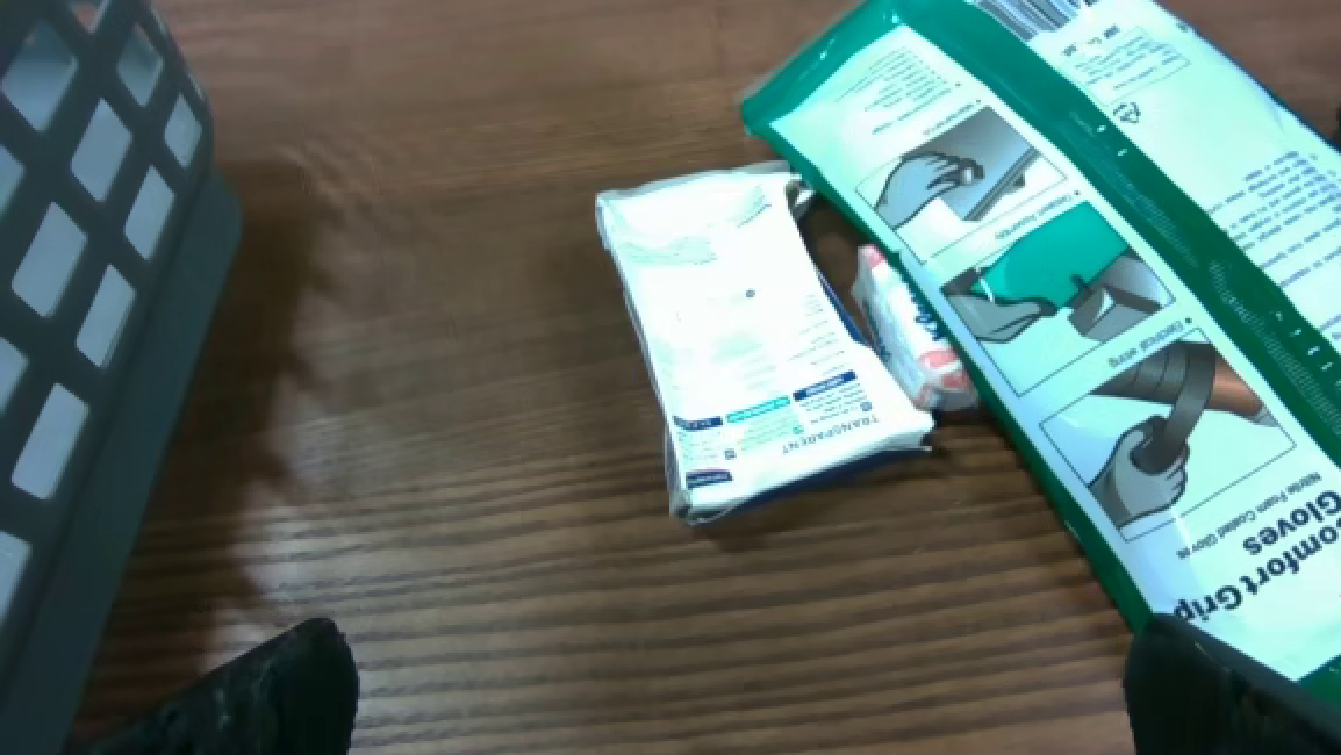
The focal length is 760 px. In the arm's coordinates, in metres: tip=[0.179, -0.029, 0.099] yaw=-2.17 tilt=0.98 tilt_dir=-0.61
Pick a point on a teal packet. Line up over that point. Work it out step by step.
Teal packet: at (1212, 312)
Where the gripper would land: (735, 744)
Gap right in the picture ≈ 0.132 m
Gap up in the picture ≈ 0.107 m
Picture right, in the arm's axes = (cos(yaw), sin(yaw)) = (cos(-2.17), sin(-2.17)) = (-0.564, -0.826)
Picture up, in the arm's axes = (-sin(yaw), cos(yaw)) = (0.826, -0.564)
Move = gap right × picture right + gap up × picture up = 0.132 × (-0.564, -0.826) + 0.107 × (0.826, -0.564) = (0.014, -0.169) m
New position = tip + move = (0.179, -0.029) + (0.014, -0.169) = (0.193, -0.198) m
Length of the move = √(0.014² + (-0.169)²) = 0.170 m
Lined up before moving (within 0.02 m)? 0.170 ≥ 0.02, so no
